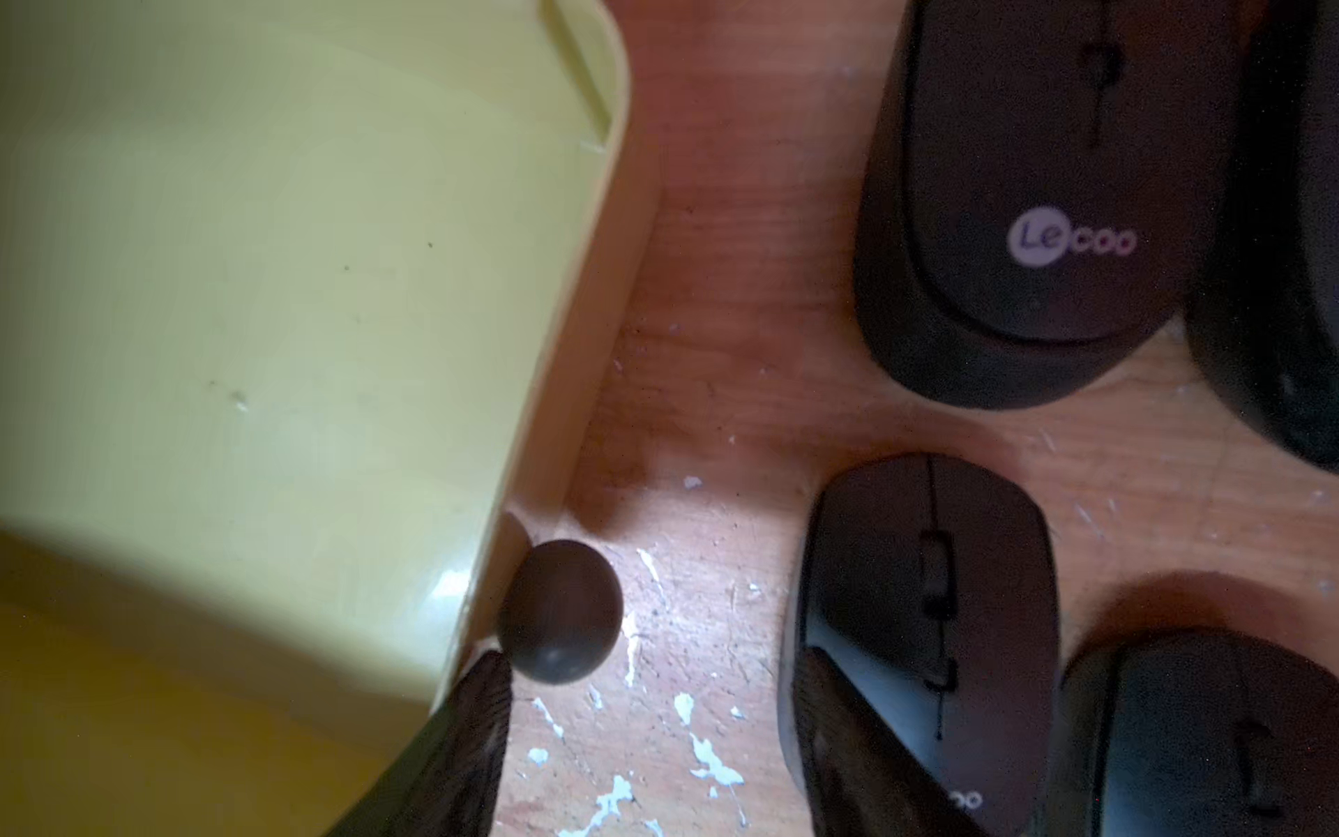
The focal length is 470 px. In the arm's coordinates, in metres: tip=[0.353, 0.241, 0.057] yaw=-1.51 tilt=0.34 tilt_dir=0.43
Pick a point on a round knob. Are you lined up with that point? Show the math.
Round knob: at (561, 614)
Where the gripper would land: (678, 581)
Gap right in the image ≈ -0.019 m
Gap up in the image ≈ 0.013 m (measured parallel to the ground, though from here the point appears below the landing spot)
Image right, in the arm's axes = (cos(yaw), sin(yaw)) = (cos(-1.51), sin(-1.51)) = (0.061, -0.998)
Image up, in the arm's axes = (-sin(yaw), cos(yaw)) = (0.998, 0.061)
Move = gap right × image right + gap up × image up = -0.019 × (0.061, -0.998) + 0.013 × (0.998, 0.061) = (0.012, 0.020) m
Goal = tip + move = (0.353, 0.241) + (0.012, 0.020) = (0.365, 0.261) m
Distance to move = √(0.012² + 0.020²) = 0.023 m
Lined up (within 0.02 m)? 0.023 ≥ 0.02, so no
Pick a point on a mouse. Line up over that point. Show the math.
Mouse: at (934, 580)
Where the gripper would land: (678, 581)
Gap right in the image ≈ 0.059 m
Gap up in the image ≈ 0.014 m
Image right, in the arm's axes = (cos(yaw), sin(yaw)) = (cos(-1.51), sin(-1.51)) = (0.061, -0.998)
Image up, in the arm's axes = (-sin(yaw), cos(yaw)) = (0.998, 0.061)
Move = gap right × image right + gap up × image up = 0.059 × (0.061, -0.998) + 0.014 × (0.998, 0.061) = (0.018, -0.058) m
Goal = tip + move = (0.353, 0.241) + (0.018, -0.058) = (0.371, 0.183) m
Distance to move = √(0.018² + (-0.058)²) = 0.061 m
Lined up before moving (within 0.02 m)? 0.061 ≥ 0.02, so no
